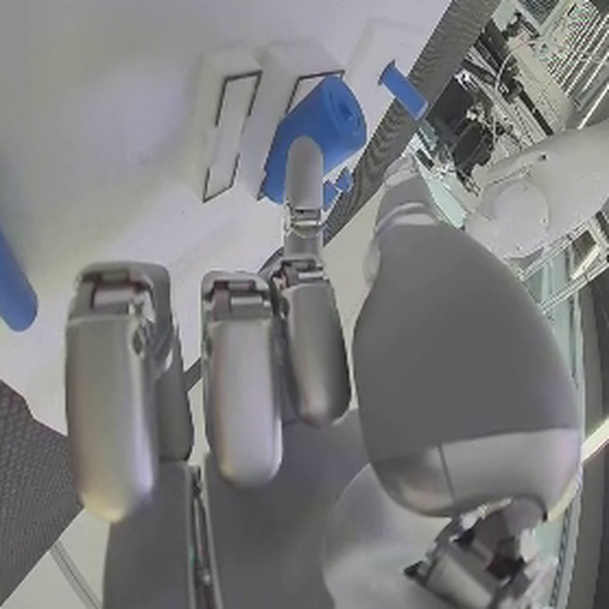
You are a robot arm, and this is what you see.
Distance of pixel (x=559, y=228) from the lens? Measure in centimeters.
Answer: Maybe 27.5 cm.
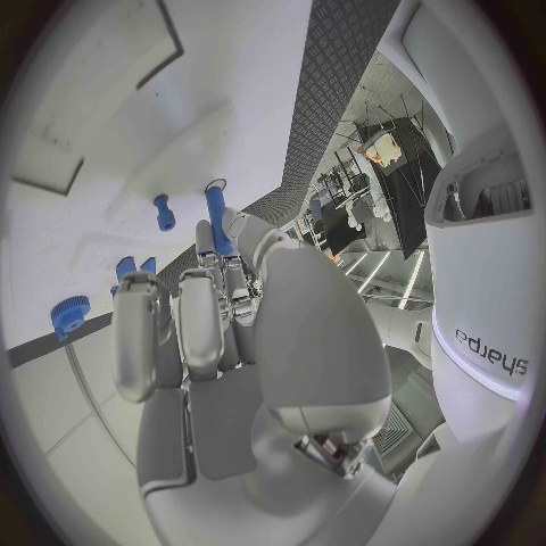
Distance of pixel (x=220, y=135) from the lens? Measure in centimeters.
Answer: Maybe 8.5 cm.
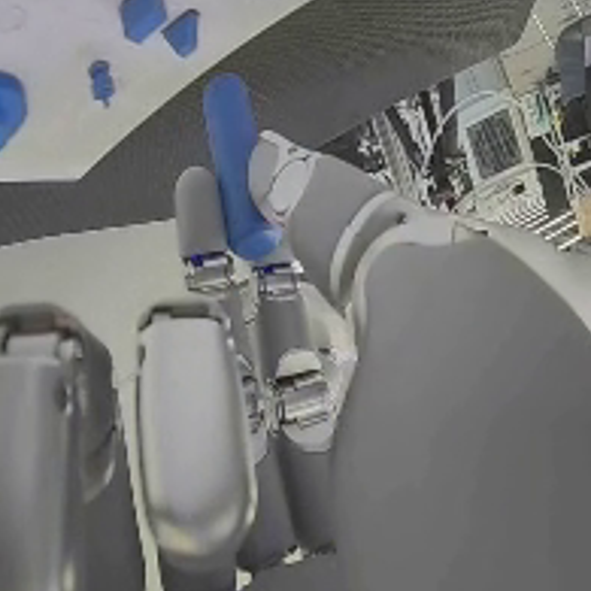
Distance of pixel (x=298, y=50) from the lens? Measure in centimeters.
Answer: Maybe 33.6 cm.
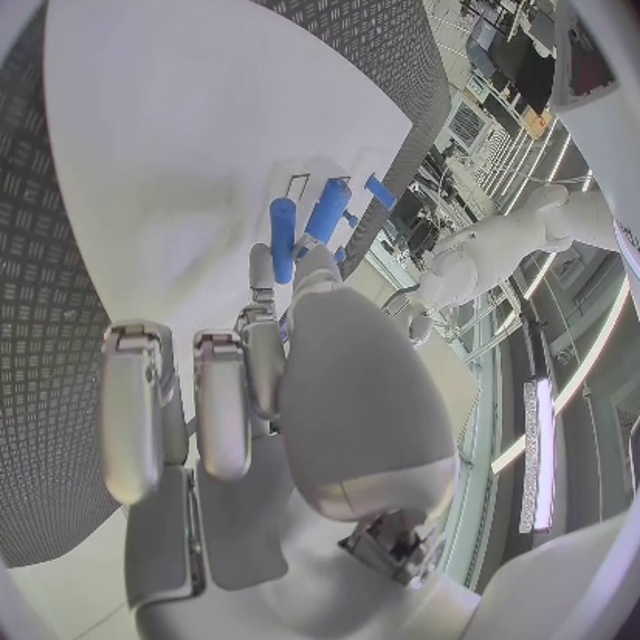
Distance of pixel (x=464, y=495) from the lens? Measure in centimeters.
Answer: Maybe 155.5 cm.
